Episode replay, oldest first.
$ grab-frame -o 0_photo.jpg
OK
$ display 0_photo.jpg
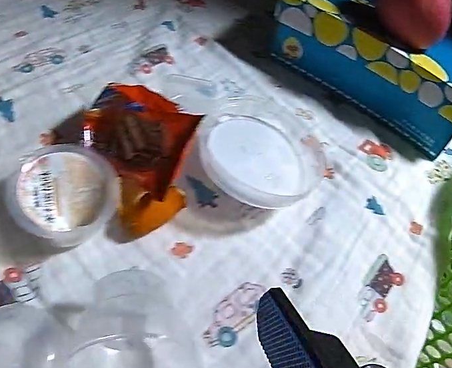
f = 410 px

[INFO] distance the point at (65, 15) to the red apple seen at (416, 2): 14.4 inches
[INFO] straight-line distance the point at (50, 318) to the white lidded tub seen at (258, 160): 7.0 inches
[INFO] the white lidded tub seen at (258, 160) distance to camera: 11.7 inches
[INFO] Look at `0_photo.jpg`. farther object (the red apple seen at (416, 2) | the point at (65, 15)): the point at (65, 15)
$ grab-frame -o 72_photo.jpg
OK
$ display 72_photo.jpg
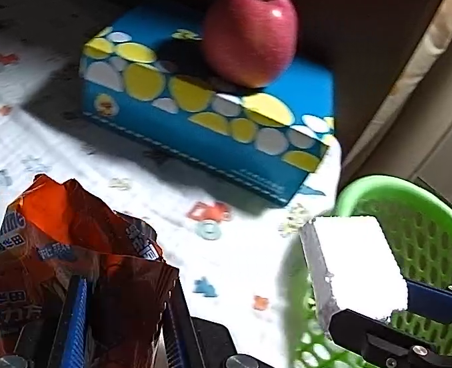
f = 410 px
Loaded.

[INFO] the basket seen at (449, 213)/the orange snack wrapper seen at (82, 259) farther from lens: the basket
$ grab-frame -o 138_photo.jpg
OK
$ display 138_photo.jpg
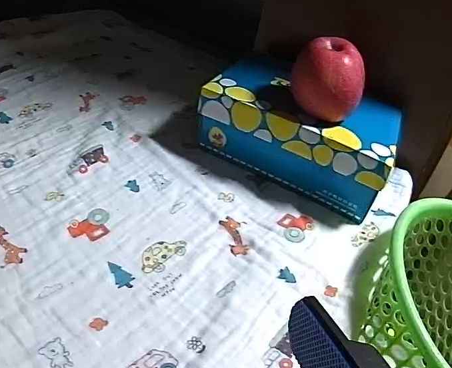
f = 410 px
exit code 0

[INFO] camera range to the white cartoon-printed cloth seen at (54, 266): 12.7 inches
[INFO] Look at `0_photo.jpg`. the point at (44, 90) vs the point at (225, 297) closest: the point at (225, 297)
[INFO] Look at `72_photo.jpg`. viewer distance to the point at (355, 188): 14.2 inches
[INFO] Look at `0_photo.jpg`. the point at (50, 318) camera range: 8.3 inches
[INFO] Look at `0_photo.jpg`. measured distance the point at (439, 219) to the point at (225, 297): 8.8 inches
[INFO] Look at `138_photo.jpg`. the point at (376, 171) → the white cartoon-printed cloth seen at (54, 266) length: 12.6 inches
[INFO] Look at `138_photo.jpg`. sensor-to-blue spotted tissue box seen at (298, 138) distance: 16.6 inches
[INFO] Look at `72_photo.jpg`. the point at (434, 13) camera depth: 15.1 inches
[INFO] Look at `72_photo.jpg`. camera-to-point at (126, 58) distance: 12.6 inches
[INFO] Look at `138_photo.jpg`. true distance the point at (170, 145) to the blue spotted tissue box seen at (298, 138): 6.3 inches
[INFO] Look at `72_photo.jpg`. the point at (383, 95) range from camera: 17.8 inches
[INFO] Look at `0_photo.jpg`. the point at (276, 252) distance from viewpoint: 11.2 inches
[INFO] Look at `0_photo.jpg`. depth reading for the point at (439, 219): 13.5 inches
